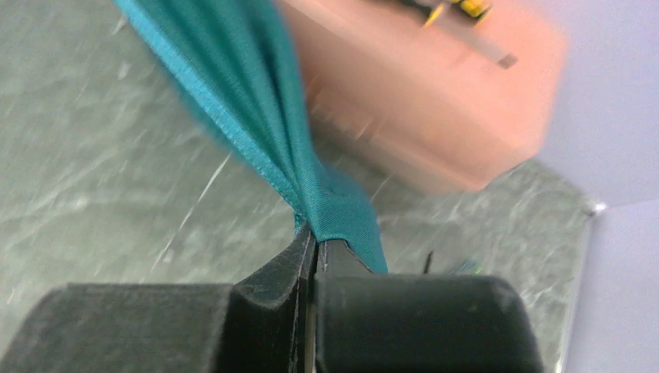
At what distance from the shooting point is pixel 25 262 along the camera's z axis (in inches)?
14.53

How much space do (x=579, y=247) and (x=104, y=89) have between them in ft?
2.636

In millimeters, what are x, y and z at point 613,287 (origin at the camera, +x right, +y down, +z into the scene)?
(472, 175, 566)

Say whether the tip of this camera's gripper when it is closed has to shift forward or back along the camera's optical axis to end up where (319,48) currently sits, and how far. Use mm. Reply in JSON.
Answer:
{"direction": "forward", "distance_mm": 200}

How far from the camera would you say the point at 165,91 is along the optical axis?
463 mm

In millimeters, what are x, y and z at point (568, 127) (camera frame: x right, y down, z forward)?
(376, -93, 539)

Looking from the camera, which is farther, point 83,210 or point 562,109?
point 562,109

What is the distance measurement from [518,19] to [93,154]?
0.537 m

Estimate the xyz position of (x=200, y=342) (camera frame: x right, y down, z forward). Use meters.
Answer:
(-0.012, 0.014, 0.030)

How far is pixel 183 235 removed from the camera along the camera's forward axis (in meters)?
0.423

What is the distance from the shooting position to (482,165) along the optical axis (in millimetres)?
392

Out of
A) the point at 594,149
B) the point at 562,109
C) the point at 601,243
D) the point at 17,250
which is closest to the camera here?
the point at 17,250

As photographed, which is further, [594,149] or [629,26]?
[594,149]

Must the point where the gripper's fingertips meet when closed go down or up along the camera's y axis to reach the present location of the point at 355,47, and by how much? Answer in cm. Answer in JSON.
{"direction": "up", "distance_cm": 15.4}

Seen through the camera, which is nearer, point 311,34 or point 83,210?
point 311,34

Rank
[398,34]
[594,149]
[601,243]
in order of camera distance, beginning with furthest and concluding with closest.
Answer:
[601,243]
[594,149]
[398,34]

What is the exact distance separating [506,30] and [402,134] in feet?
0.529

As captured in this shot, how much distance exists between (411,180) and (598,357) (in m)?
0.415

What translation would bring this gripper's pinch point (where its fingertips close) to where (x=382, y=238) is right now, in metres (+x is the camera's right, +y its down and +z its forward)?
(0.076, 0.060, 0.352)

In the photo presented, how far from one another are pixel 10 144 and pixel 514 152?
574 millimetres

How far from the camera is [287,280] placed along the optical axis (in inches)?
3.14

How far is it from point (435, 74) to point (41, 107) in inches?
18.54

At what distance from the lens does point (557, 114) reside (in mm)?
529

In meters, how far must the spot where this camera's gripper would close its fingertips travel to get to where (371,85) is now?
0.249

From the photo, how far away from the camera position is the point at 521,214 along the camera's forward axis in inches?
23.17

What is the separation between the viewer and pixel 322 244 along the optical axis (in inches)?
4.33

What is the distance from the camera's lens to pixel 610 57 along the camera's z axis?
1.386 ft
